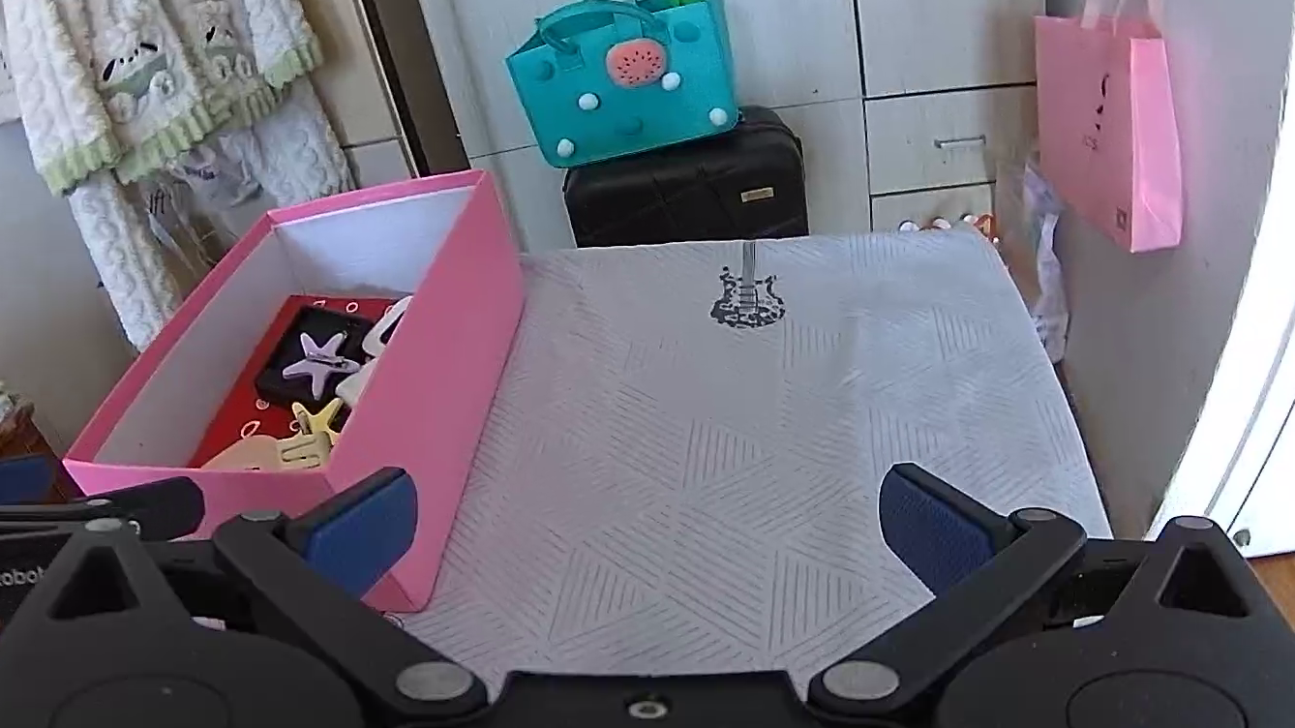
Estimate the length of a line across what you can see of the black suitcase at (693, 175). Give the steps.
Real size: about 35.3 cm
Edge pixels: (565, 182), (803, 170)
Apparent size = sqrt((803 - 565)^2 + (182 - 170)^2) = 238 px
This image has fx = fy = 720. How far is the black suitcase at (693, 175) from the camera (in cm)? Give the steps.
Depth = focal length * real size / apparent size = 720 * 35.3 / 238 = 106.8 cm
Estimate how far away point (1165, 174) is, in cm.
68.4
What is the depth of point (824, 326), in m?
0.47
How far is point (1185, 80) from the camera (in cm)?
64.5
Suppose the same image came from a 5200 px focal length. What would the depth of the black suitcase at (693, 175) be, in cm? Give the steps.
Depth = focal length * real size / apparent size = 5200 * 35.3 / 238 = 771.3 cm
